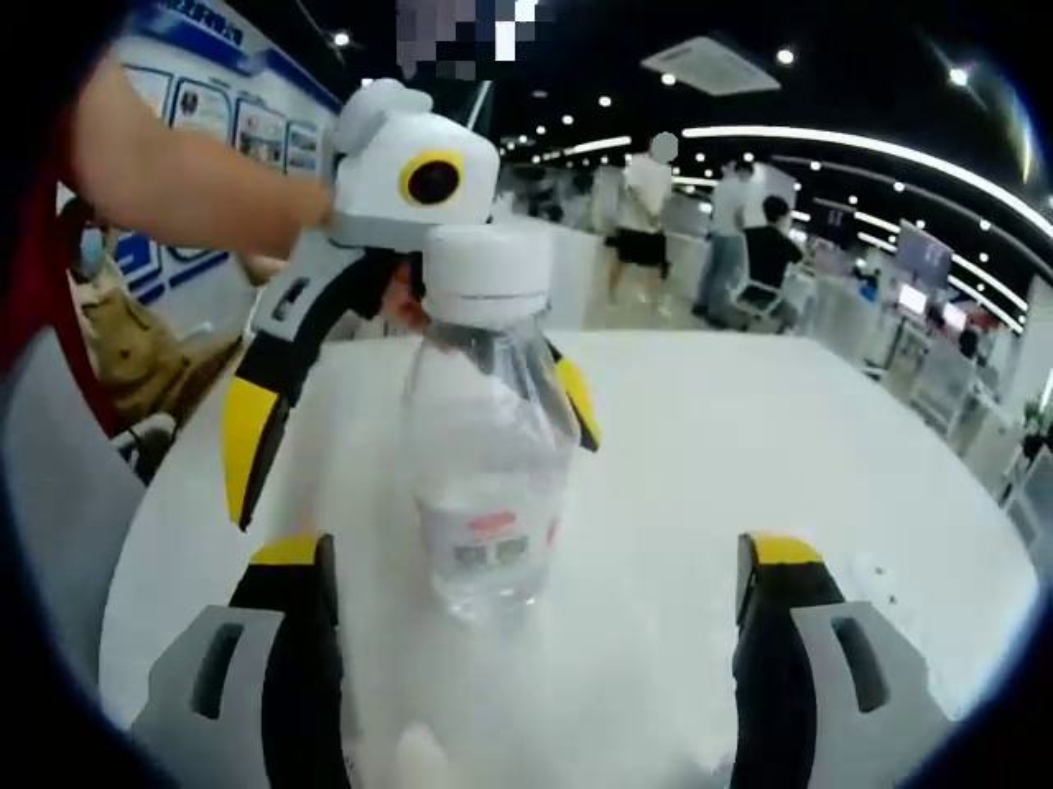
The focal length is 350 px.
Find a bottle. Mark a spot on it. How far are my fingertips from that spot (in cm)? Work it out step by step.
Where the fingertips would meet: at (562, 530), depth ≈ 12.8 cm
Bottle: at (487, 418), depth ≈ 8.7 cm
Forward = object depth - fingertip depth = 8.7 - 12.8 = -4.1 cm
Right of the fingertips ≈ -2.3 cm
Down from the fingertips ≈ -4.8 cm
Distance = √(forward² + right² + down²) = √((-4.1)² + (-2.3)² + (-4.8)²) = 6.7 cm
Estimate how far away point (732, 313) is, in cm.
268.8
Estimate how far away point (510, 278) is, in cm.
7.3
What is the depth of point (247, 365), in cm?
9.0
